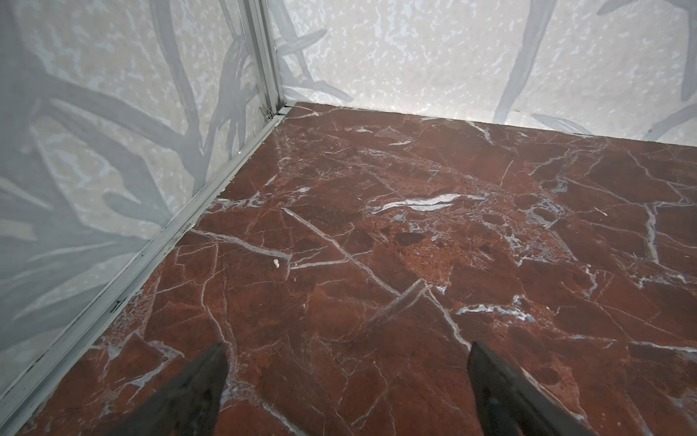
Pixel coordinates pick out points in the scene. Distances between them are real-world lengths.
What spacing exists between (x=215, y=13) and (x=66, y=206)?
0.901 feet

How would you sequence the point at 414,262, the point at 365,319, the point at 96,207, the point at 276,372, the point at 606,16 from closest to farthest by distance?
the point at 276,372, the point at 365,319, the point at 414,262, the point at 96,207, the point at 606,16

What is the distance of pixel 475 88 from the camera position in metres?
0.375

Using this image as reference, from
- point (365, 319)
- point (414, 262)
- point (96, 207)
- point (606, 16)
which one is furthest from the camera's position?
point (606, 16)

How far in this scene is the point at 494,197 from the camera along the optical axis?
263 millimetres

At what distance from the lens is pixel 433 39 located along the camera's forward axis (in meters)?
0.349

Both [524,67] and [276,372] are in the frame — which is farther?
[524,67]

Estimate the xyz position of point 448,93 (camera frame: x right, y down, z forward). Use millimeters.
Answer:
(161, -184, 389)

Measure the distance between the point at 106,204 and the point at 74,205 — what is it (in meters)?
0.024

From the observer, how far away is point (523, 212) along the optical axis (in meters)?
0.249

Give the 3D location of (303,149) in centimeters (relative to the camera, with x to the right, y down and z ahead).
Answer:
(-5.8, -8.4, 32.4)

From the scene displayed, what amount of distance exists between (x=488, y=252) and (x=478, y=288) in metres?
0.039

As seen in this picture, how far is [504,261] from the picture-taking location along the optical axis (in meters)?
0.211

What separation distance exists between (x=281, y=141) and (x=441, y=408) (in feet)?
1.035

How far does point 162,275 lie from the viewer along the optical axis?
204 mm

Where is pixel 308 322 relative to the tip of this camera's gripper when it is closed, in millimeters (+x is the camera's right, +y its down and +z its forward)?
(-28, 21, 84)

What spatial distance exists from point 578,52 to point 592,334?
34.0cm

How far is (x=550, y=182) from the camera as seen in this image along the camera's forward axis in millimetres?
278

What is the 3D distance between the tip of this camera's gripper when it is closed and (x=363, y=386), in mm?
76

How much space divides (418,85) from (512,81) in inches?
5.19

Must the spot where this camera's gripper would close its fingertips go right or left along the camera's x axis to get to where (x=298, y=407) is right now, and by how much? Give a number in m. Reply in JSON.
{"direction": "left", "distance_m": 0.028}

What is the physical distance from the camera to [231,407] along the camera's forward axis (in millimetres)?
146

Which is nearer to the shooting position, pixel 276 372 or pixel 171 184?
pixel 276 372

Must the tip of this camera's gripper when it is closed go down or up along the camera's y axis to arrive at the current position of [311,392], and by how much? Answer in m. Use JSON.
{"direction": "down", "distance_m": 0.050}

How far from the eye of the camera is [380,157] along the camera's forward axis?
312 millimetres

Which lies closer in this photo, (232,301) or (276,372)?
(276,372)

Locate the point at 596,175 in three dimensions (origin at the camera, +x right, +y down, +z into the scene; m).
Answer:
(0.292, -0.046, 0.286)
